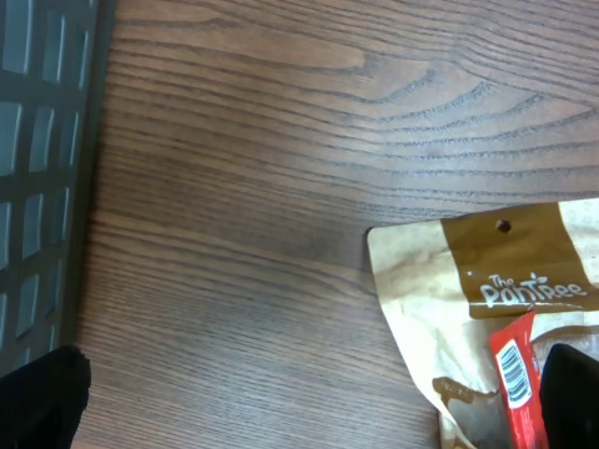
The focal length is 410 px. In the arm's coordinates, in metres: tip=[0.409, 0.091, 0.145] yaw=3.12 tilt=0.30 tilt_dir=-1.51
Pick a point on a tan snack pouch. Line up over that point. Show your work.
Tan snack pouch: at (552, 260)
Spot straight below the gripper: (310, 242)
Gap right in the image ≈ 0.135 m
Gap up in the image ≈ -0.004 m
Image right, in the arm's axes = (cos(yaw), sin(yaw)) = (cos(3.12), sin(3.12)) = (-1.000, 0.022)
Image up, in the arm's axes = (-sin(yaw), cos(yaw)) = (-0.022, -1.000)
Move = gap right × image right + gap up × image up = 0.135 × (-1.000, 0.022) + (-0.004) × (-0.022, -1.000) = (-0.135, 0.007) m
New position = tip + move = (0.409, 0.091) + (-0.135, 0.007) = (0.274, 0.098) m
Distance to move = √((-0.135)² + 0.007²) = 0.135 m
Lined up already (within 0.02 m)? 0.135 ≥ 0.02, so no
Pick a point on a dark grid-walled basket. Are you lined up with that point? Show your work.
Dark grid-walled basket: at (6, 56)
Spot straight below the gripper: (310, 242)
Gap right in the image ≈ -0.104 m
Gap up in the image ≈ 0.083 m
Image right, in the arm's axes = (cos(yaw), sin(yaw)) = (cos(3.12), sin(3.12)) = (-1.000, 0.022)
Image up, in the arm's axes = (-sin(yaw), cos(yaw)) = (-0.022, -1.000)
Move = gap right × image right + gap up × image up = -0.104 × (-1.000, 0.022) + 0.083 × (-0.022, -1.000) = (0.102, -0.085) m
New position = tip + move = (0.409, 0.091) + (0.102, -0.085) = (0.511, 0.006) m
Distance to move = √(0.102² + (-0.085)²) = 0.133 m
Lined up (within 0.02 m)? 0.133 ≥ 0.02, so no
